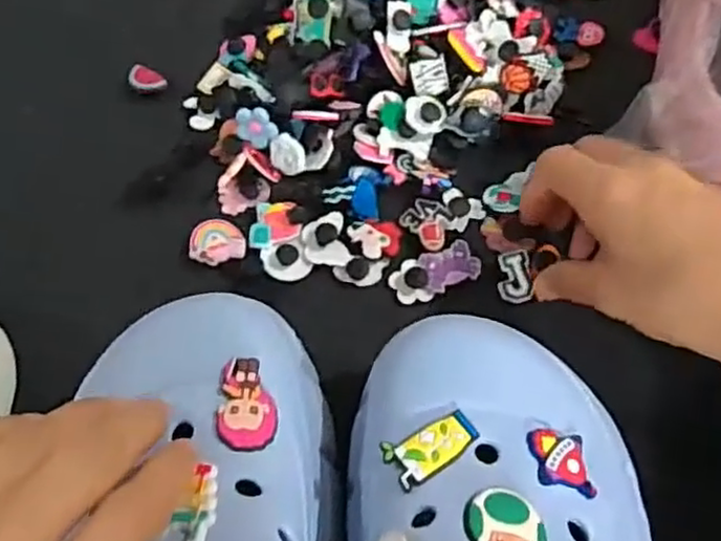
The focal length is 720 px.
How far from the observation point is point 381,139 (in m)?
0.388

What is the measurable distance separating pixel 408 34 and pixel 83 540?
30.6 centimetres

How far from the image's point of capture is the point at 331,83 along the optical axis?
410 millimetres

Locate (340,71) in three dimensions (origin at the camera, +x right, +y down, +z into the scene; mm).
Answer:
(-12, -115, 414)

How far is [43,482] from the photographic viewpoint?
0.200m

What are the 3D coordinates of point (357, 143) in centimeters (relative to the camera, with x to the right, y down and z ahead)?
(-0.1, -7.0, 39.2)

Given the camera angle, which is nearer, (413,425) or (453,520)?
(453,520)

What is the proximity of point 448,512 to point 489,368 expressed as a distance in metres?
0.058

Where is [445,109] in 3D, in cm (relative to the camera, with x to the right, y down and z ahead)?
(4.6, -8.7, 38.9)

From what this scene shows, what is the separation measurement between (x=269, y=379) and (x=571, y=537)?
0.119 meters

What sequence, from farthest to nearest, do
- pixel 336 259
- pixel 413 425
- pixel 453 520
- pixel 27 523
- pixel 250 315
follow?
pixel 336 259 > pixel 250 315 > pixel 413 425 > pixel 453 520 > pixel 27 523

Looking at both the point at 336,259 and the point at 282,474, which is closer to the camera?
the point at 282,474

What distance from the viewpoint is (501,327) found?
0.932 ft

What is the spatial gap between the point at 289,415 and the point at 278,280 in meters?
0.113

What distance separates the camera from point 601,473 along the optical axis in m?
0.259

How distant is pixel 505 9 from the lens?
1.386 feet

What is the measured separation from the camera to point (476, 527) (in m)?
0.228

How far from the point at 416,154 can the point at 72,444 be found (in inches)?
9.36

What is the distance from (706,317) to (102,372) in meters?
0.232

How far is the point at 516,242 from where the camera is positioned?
14.73 inches

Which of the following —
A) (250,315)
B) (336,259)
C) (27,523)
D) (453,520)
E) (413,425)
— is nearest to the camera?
(27,523)

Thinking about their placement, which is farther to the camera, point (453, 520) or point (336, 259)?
point (336, 259)

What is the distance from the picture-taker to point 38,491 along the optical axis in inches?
7.78
